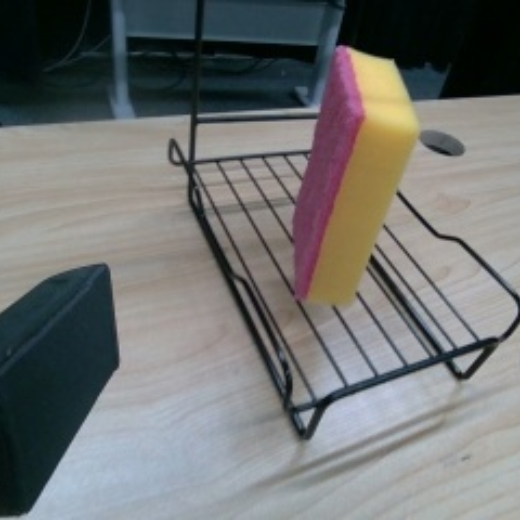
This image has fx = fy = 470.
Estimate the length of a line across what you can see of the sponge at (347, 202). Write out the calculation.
True span ≈ 11.9 cm
Edge pixels: (322, 301), (385, 60)
Span in the image = √((385 − 322)² + (301 − 60)²) = 249 px
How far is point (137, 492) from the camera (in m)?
0.204
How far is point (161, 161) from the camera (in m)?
0.376
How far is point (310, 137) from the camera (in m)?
0.441
